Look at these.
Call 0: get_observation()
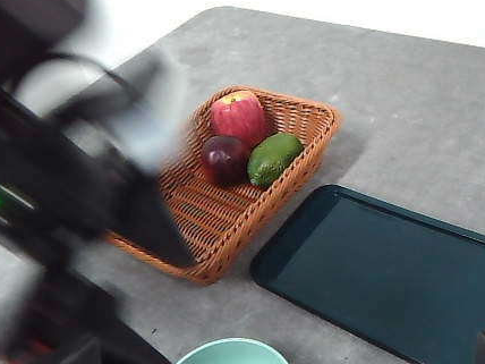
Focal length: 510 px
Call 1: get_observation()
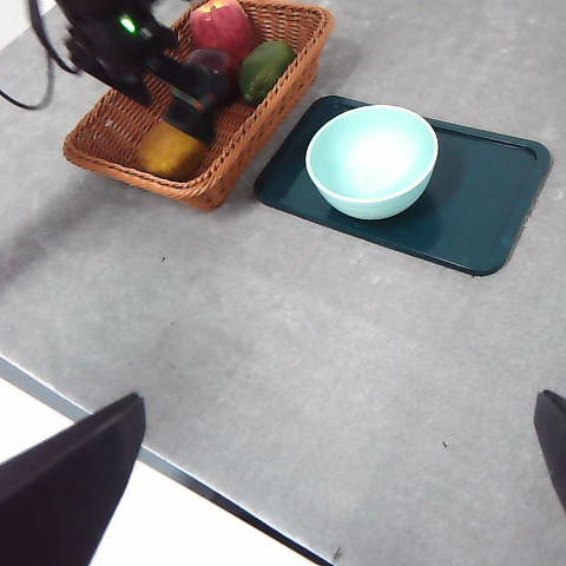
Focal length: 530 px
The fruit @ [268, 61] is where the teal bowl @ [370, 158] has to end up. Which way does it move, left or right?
left
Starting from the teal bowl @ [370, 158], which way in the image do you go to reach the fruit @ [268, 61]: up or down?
up
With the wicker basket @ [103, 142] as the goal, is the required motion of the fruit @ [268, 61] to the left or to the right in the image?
left
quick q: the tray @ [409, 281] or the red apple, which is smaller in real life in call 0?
the red apple
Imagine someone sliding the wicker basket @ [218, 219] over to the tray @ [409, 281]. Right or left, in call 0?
right
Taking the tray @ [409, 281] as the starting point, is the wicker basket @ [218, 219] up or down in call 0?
up
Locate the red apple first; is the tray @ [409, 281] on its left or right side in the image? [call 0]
right
